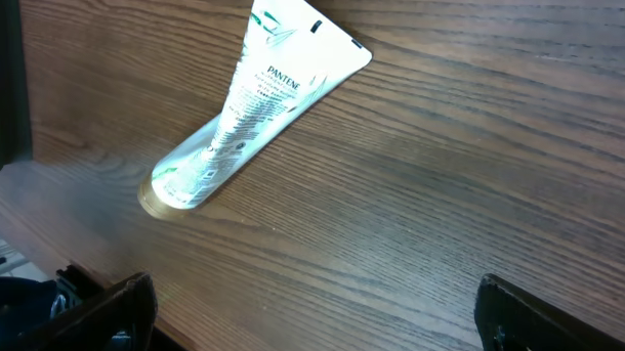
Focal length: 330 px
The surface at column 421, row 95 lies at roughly 19.5 centimetres from the camera.
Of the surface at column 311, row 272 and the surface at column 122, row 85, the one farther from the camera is the surface at column 122, row 85.
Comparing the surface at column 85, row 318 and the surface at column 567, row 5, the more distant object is the surface at column 567, row 5.
